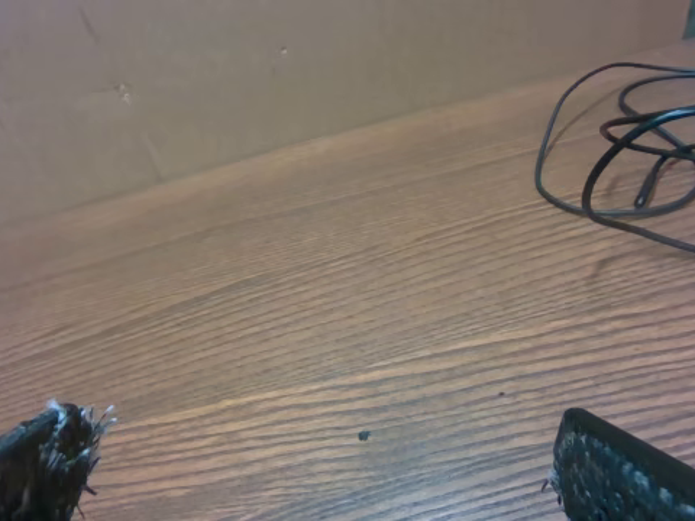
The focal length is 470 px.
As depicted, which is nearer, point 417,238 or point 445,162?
point 417,238

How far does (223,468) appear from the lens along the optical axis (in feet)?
0.827

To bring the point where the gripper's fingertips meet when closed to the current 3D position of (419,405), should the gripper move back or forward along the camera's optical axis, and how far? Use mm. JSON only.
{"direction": "forward", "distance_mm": 163}

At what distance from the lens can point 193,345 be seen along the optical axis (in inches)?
13.22

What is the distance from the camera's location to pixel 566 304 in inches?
11.51

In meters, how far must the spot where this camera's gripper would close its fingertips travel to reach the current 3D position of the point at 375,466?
0.158

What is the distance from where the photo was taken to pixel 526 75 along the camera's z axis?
58.7cm

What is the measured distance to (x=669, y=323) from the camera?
0.871ft

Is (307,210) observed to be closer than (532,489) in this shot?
No

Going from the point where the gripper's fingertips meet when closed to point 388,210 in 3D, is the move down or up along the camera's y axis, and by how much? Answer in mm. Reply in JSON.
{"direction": "up", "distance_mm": 79}

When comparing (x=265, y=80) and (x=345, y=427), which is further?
(x=265, y=80)

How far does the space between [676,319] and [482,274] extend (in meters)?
0.112

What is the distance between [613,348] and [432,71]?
0.415 m

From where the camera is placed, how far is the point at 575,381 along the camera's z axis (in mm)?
250

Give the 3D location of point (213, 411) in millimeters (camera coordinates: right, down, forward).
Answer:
(-82, 93, 284)

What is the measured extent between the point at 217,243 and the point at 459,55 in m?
0.364

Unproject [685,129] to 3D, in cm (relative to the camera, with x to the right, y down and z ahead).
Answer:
(29.6, -11.5, 41.9)

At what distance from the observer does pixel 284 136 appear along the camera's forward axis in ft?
1.931

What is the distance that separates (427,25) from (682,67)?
28.1 centimetres

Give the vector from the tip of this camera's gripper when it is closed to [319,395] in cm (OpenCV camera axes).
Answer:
(-1.3, 4.6, 18.3)

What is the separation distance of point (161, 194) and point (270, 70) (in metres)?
0.197

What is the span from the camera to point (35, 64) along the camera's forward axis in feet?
1.649

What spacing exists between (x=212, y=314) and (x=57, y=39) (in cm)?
37.7

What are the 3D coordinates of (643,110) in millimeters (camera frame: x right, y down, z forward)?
(288, -146, 465)

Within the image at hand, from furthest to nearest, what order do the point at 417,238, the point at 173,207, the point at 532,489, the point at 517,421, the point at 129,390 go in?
the point at 173,207 > the point at 417,238 > the point at 129,390 > the point at 517,421 > the point at 532,489

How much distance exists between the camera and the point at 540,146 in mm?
453

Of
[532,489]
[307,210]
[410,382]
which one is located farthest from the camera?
[307,210]
